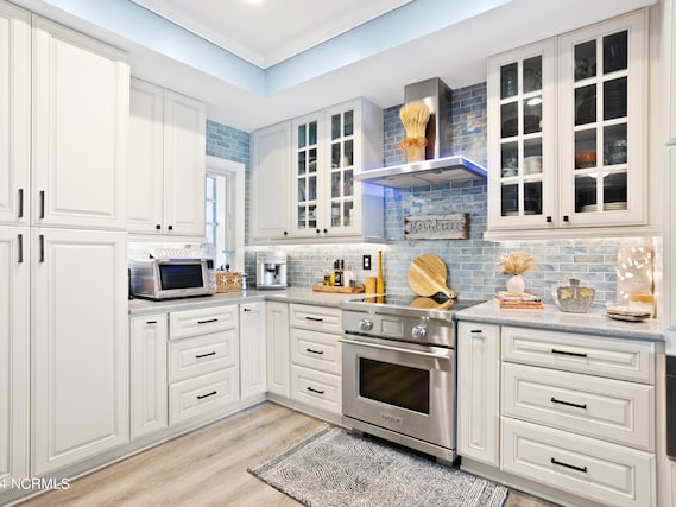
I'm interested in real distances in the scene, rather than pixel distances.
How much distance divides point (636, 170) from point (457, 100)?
4.56ft

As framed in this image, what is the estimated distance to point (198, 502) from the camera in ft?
6.58

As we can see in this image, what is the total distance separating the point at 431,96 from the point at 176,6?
5.91ft

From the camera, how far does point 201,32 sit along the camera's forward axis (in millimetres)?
2674

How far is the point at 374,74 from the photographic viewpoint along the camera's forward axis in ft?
9.06

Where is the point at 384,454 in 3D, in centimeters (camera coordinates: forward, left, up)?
(245, -30, -129)

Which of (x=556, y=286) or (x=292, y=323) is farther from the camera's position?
(x=292, y=323)

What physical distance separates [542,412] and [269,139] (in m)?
3.28

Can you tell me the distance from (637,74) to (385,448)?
8.63 ft

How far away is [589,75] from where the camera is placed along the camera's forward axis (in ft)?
7.07

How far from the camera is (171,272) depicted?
116 inches

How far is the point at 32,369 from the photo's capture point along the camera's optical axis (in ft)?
6.71

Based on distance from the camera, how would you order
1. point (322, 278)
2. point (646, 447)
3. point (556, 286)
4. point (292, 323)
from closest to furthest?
point (646, 447)
point (556, 286)
point (292, 323)
point (322, 278)

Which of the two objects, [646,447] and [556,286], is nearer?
[646,447]

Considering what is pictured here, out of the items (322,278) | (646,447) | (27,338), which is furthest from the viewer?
(322,278)

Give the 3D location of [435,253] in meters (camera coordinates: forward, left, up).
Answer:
(3.06, -0.78, 0.00)

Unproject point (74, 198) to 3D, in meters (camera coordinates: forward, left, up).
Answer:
(2.22, 1.51, 0.31)

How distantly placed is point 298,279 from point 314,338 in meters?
1.11

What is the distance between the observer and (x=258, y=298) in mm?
3239

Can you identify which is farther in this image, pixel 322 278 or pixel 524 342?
pixel 322 278

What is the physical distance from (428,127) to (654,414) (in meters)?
2.11

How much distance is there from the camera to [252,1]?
2.42 metres

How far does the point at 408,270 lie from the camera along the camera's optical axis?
3205 millimetres
